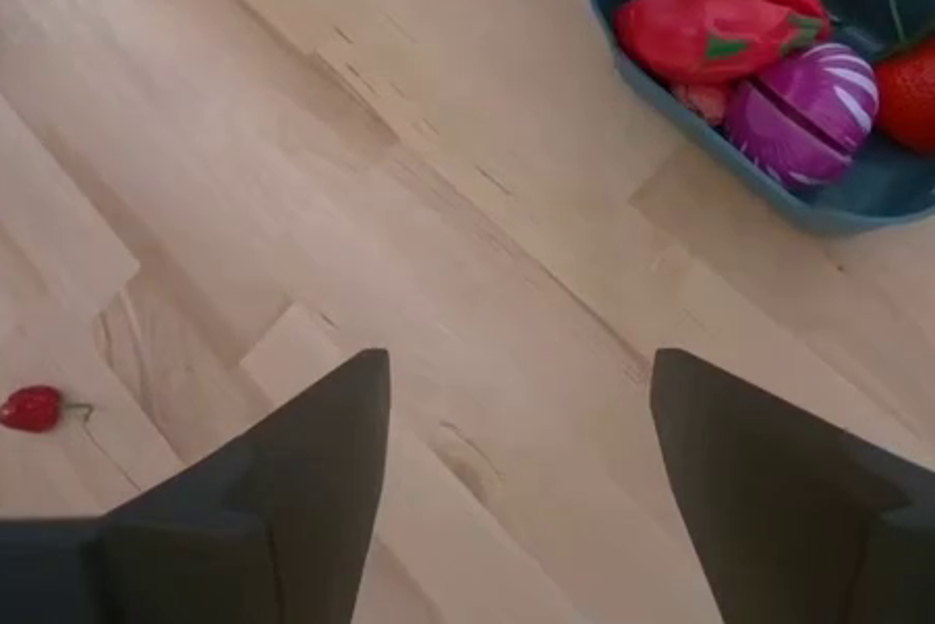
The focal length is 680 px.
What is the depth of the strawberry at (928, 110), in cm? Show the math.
True size ~ 4.3 cm
Endpoints: (925, 40), (930, 154)
Size in pixels = sqrt((930 - 925)**2 + (154 - 40)**2) = 114 px
Distance from the camera = focal length * true size / size in pixels = 680 * 4.3 / 114 = 25.6 cm
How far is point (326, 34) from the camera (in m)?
0.353
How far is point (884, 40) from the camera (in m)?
0.277
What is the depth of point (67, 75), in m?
0.390
